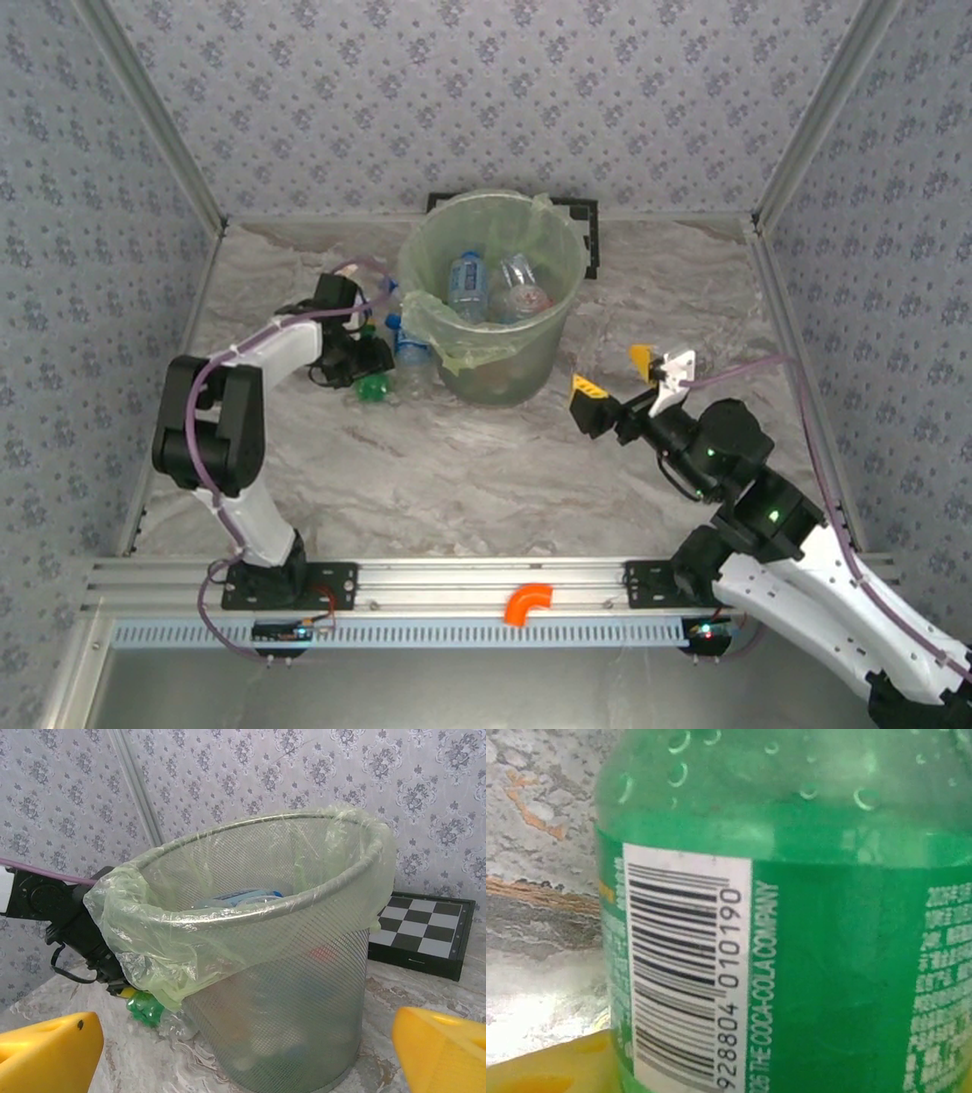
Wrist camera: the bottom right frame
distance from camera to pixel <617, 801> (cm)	6.2
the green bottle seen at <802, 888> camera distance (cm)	5.0
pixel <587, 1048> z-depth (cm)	8.3
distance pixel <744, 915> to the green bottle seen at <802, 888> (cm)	0.7
